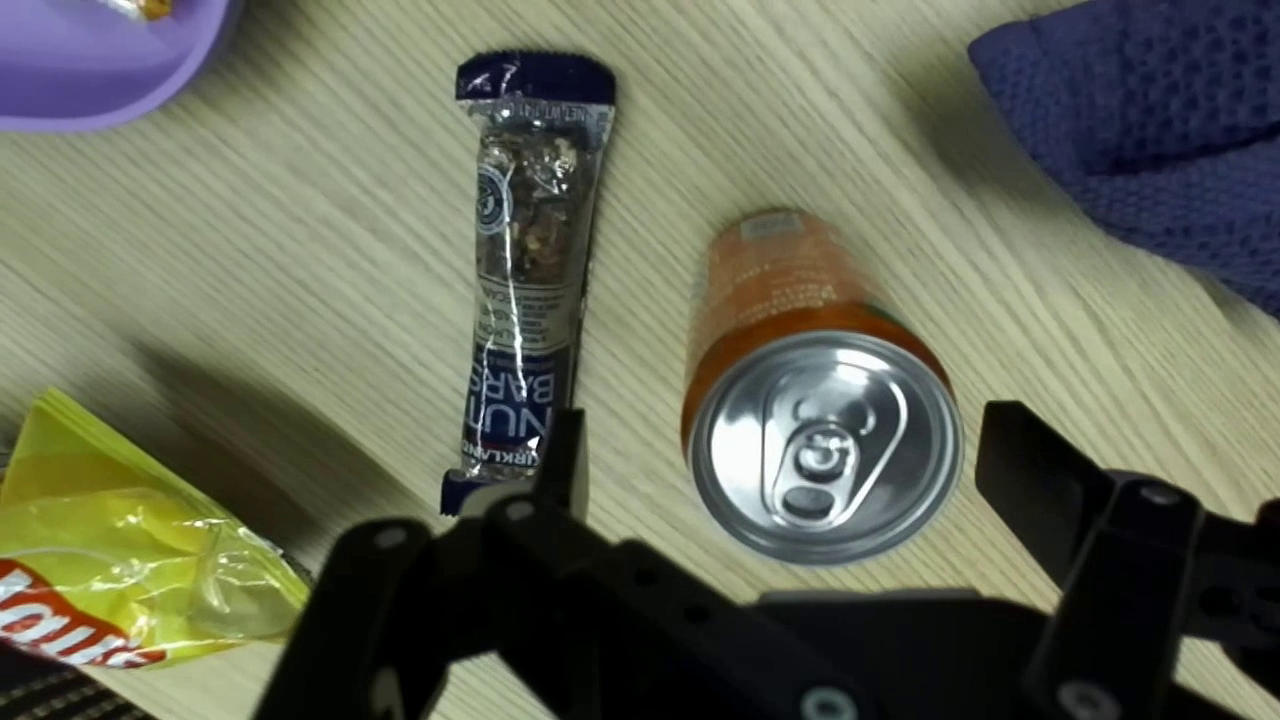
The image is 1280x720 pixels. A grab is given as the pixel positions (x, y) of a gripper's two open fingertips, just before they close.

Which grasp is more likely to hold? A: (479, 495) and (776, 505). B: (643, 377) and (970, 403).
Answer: B

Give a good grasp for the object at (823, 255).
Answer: [[648, 430], [971, 341]]

